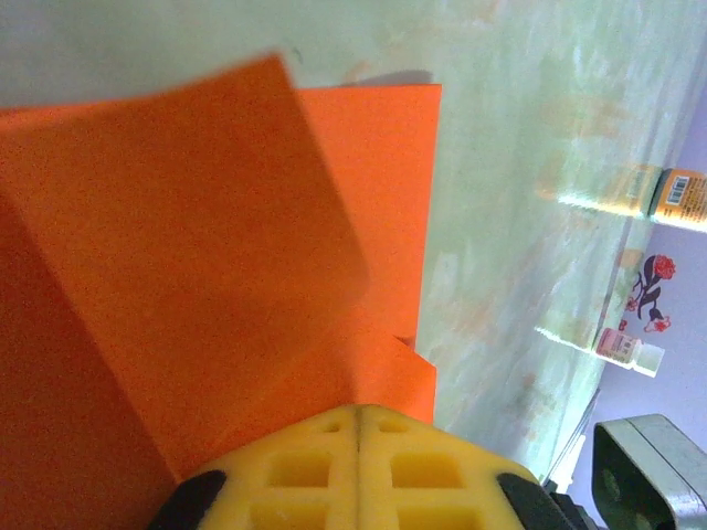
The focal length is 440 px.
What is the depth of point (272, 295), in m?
0.066
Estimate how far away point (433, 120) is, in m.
0.083
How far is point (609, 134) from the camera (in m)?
0.201
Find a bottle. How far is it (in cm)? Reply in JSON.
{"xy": [620, 348], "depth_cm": 38.2}
